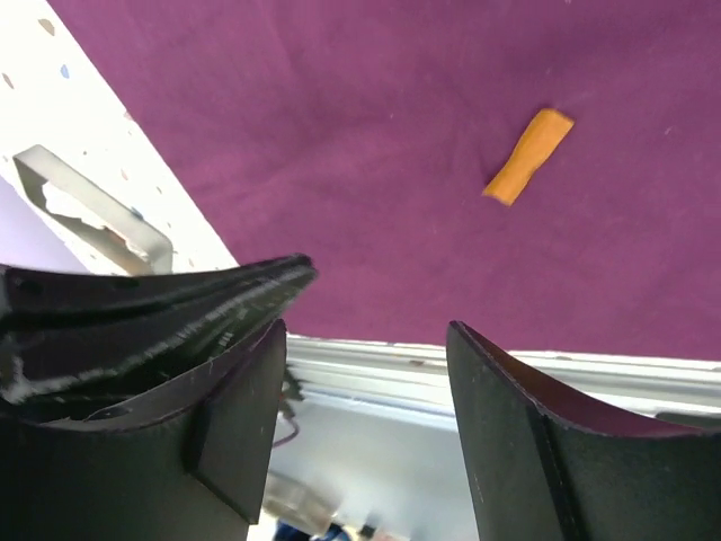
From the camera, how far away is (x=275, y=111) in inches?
12.05

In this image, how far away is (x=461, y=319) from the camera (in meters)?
0.359

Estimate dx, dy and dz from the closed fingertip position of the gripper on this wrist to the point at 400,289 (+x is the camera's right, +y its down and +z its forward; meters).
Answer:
(0.027, -0.008, 0.219)

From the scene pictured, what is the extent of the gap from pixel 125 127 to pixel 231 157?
0.419ft

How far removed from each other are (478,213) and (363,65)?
0.113m

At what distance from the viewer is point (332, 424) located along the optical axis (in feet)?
2.073

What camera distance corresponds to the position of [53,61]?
390mm

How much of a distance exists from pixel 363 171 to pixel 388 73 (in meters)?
0.071

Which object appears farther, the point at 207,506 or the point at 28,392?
the point at 28,392

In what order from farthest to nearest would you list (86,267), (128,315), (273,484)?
(273,484)
(86,267)
(128,315)

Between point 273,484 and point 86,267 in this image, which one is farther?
point 273,484

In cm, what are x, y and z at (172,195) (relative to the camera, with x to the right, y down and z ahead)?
(-19.8, -8.2, 44.3)

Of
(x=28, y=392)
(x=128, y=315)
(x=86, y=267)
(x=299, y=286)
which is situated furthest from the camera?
(x=86, y=267)

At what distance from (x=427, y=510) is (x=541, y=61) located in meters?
0.662

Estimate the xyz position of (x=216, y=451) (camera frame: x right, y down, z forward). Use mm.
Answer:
(-29, 33, 83)

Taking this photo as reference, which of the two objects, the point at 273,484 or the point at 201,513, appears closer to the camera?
the point at 201,513

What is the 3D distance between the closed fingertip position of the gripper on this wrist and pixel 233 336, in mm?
72

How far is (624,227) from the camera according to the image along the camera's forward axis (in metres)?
0.244

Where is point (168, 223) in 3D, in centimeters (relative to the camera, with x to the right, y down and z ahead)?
(-22.1, -5.9, 48.4)

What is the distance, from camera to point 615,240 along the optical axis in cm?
25.2

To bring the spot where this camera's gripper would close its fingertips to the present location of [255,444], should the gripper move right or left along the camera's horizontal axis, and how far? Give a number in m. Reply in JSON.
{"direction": "left", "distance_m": 0.027}

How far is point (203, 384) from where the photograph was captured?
3.56 inches

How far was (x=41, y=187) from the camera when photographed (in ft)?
1.668

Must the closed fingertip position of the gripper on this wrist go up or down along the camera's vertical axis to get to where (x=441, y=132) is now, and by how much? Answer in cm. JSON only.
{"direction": "up", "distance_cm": 10.3}

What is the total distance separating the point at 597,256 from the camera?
26.4cm

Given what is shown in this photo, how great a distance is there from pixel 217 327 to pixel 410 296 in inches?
8.24

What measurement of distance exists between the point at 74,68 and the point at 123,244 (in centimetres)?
21.7
